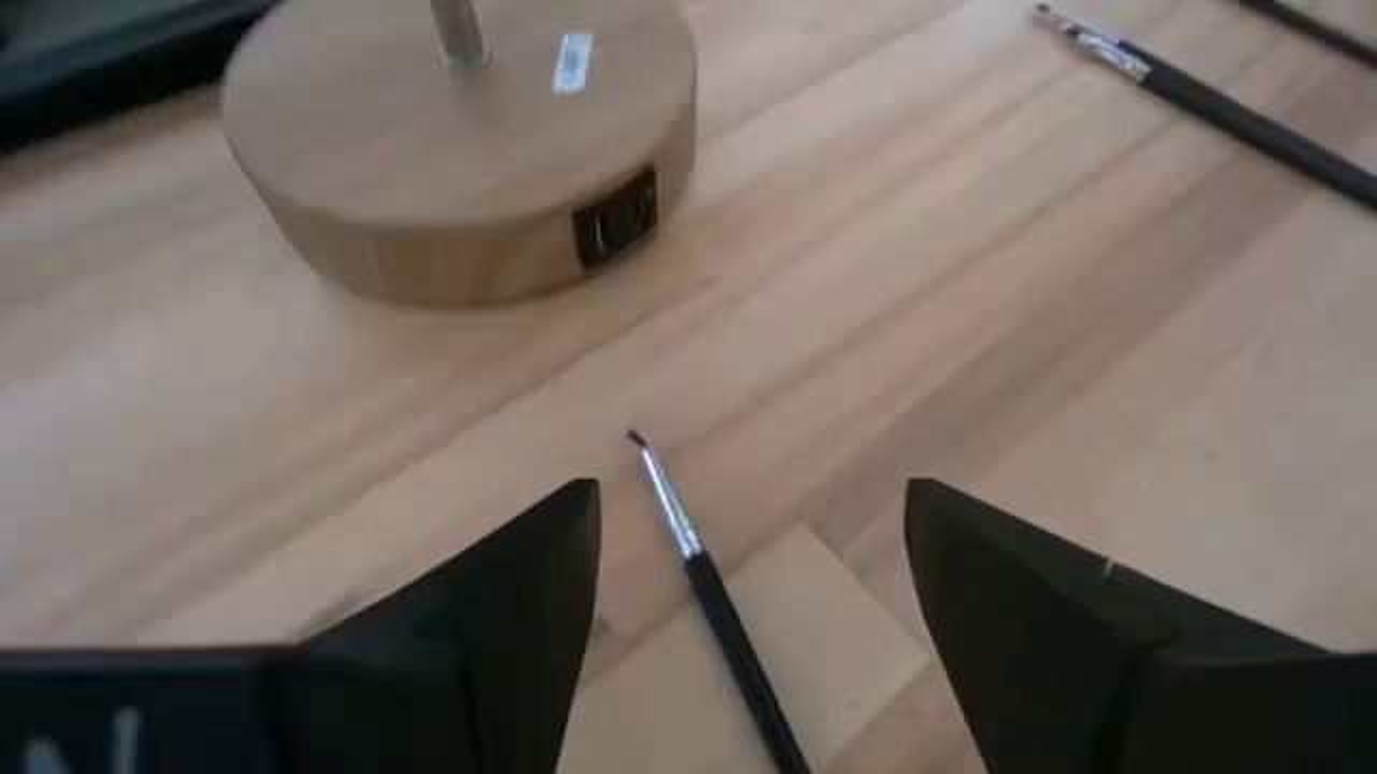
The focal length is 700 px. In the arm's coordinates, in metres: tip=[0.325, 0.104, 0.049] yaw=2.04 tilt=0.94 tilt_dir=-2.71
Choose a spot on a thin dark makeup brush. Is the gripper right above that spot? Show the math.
Thin dark makeup brush: pixel (711, 581)
Where the gripper would land: (730, 611)
Offset right in the image ≈ -0.004 m
Offset up in the image ≈ 0.007 m
Image right, in the arm's axes = (cos(yaw), sin(yaw)) = (cos(2.04), sin(2.04)) = (-0.452, 0.892)
Image up, in the arm's axes = (-sin(yaw), cos(yaw)) = (-0.892, -0.452)
Move = offset right × image right + offset up × image up = -0.004 × (-0.452, 0.892) + 0.007 × (-0.892, -0.452) = (-0.004, -0.007) m
Goal = tip + move = (0.325, 0.104) + (-0.004, -0.007) = (0.321, 0.097) m
Length of the move = √((-0.004)² + (-0.007)²) = 0.008 m
Lined up (within 0.02 m)? 0.008 < 0.02, so yes
